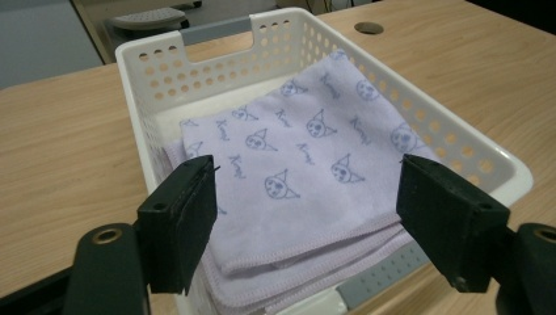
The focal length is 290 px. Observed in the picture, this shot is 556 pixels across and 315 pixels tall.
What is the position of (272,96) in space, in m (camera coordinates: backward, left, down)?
(-0.288, 0.006, -0.062)

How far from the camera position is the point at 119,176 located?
272 millimetres

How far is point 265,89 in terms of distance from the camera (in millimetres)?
358

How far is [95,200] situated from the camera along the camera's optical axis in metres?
0.254

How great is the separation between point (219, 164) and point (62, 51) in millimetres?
1251

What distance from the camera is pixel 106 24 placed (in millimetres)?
1672

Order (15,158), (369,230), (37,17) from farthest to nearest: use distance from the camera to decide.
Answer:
(37,17) → (15,158) → (369,230)

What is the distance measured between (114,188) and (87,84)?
0.639 feet

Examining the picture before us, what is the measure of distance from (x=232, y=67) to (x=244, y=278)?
245mm

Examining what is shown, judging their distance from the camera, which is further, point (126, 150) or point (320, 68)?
point (126, 150)

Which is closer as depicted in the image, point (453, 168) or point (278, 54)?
point (453, 168)

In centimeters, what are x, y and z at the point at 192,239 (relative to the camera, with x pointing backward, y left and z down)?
(-7.9, 2.4, 2.3)

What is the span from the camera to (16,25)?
98.4 cm

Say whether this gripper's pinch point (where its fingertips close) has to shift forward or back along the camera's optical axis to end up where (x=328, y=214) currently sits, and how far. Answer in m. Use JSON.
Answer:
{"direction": "forward", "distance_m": 0.100}

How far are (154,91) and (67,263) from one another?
0.183m

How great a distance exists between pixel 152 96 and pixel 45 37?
1.096 m

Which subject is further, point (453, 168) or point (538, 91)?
point (538, 91)

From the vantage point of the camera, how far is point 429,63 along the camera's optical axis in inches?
15.94

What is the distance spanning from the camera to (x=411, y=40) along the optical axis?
0.452 m

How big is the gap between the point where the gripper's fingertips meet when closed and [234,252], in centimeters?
9.9

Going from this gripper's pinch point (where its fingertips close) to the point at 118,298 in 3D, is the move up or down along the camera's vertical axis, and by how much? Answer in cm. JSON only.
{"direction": "down", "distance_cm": 1.6}

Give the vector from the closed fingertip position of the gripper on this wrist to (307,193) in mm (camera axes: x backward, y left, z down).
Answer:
(-110, -13, 21)

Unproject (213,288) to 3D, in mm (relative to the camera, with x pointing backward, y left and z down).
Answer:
(-174, 40, 80)

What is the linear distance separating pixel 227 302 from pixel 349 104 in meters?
0.181

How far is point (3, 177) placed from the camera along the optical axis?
0.272 metres

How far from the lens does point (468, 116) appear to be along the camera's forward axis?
330 millimetres

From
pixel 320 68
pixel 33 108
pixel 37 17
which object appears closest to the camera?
pixel 320 68
